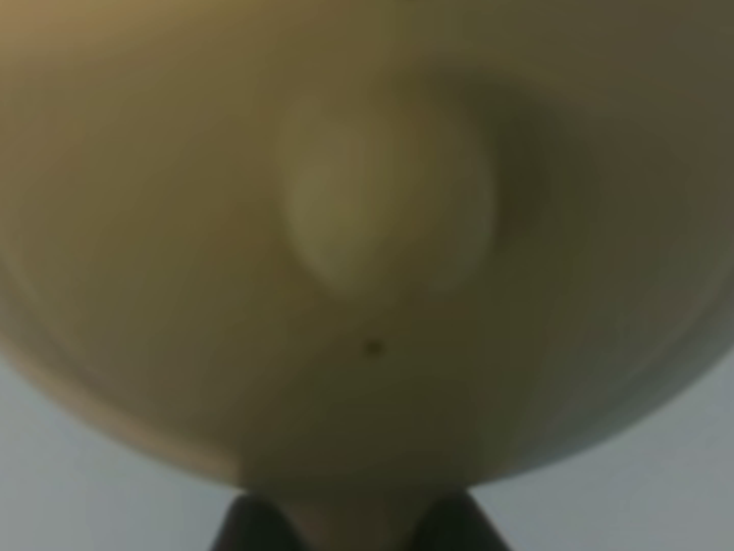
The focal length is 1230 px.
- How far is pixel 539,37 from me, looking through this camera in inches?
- 3.6 inches.
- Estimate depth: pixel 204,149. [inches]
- 3.7 inches.
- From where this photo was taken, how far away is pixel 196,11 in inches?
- 3.5 inches.
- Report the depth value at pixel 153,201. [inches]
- 3.8 inches.
